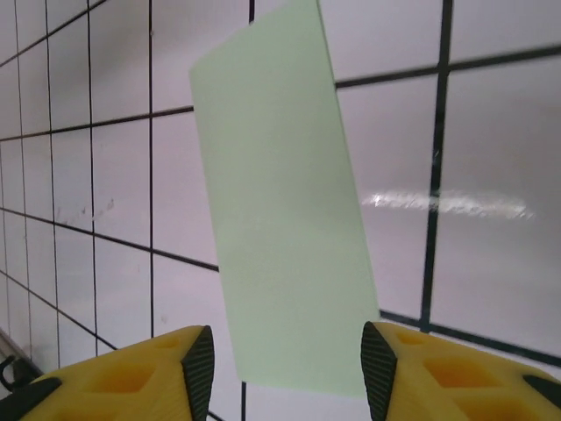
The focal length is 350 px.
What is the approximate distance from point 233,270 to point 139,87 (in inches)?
6.26

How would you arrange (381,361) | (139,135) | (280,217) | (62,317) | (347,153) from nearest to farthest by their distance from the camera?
1. (381,361)
2. (347,153)
3. (280,217)
4. (139,135)
5. (62,317)

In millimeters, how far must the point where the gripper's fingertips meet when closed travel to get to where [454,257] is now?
76

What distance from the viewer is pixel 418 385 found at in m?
0.061

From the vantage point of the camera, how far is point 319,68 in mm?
162

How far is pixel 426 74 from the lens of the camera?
0.435 feet

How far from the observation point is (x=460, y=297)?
0.427ft

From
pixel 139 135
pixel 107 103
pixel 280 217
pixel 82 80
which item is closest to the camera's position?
pixel 280 217

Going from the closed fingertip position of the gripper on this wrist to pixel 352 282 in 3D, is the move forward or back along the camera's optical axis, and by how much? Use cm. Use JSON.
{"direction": "forward", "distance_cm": 6.5}

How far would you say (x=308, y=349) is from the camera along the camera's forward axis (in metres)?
0.176

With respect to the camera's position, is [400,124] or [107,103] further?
[107,103]

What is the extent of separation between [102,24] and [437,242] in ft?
1.019

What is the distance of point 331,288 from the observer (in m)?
0.165

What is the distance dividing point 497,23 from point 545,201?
0.063m

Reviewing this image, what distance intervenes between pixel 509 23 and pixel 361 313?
0.123 metres

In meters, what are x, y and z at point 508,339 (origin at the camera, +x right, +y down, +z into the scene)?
(0.081, 0.044, 0.121)

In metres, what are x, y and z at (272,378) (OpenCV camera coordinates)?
(-0.004, 0.092, 0.193)

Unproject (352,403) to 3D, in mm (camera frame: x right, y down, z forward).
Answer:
(34, 89, 162)

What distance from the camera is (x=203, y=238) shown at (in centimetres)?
22.2

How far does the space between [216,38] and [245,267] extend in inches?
5.37

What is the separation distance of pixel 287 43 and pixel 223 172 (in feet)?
0.260

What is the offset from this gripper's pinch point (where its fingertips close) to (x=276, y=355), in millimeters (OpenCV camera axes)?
(-4, 43, 97)

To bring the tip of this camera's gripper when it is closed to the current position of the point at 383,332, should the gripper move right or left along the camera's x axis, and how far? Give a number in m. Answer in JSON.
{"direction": "right", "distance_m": 0.022}

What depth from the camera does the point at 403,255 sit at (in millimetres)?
143

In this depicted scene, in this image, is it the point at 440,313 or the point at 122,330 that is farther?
the point at 122,330

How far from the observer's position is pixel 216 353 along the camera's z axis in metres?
0.222

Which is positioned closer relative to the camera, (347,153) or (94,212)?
(347,153)
